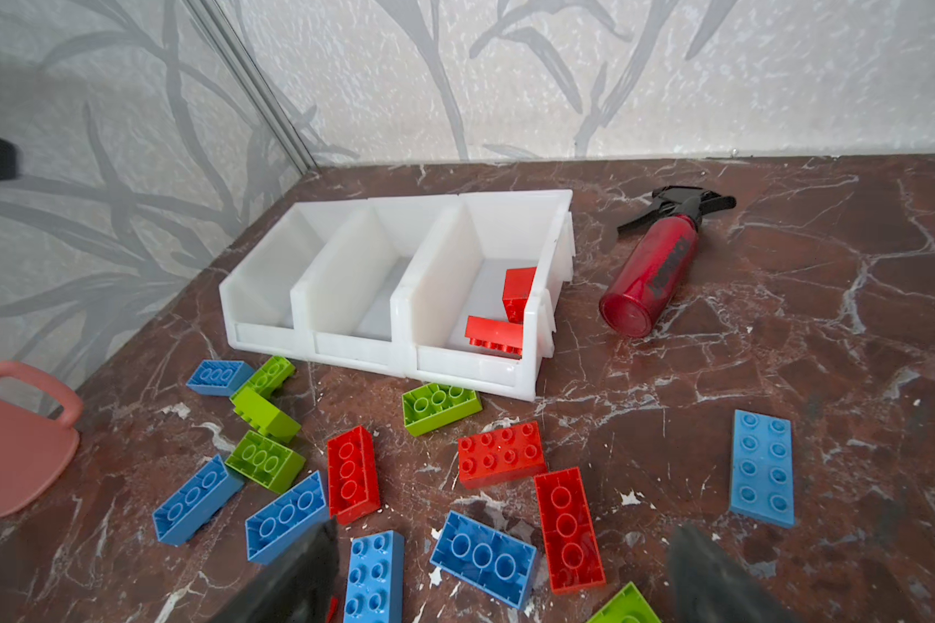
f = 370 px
- If an object sitting exactly at the photo's centre swapped places with the blue lego @ (760,487), which way would the blue lego @ (760,487) move, right or left?
(A) right
(B) left
- (B)
- Scrolling through this picture from its lower end, which of the lime green lego @ (435,404) or the red lego @ (575,567) do you come across first?
(A) the red lego
(B) the lime green lego
- (A)
- Is the blue lego @ (760,487) closer to the image's right edge than to its left edge?
(A) no
(B) yes
- (B)
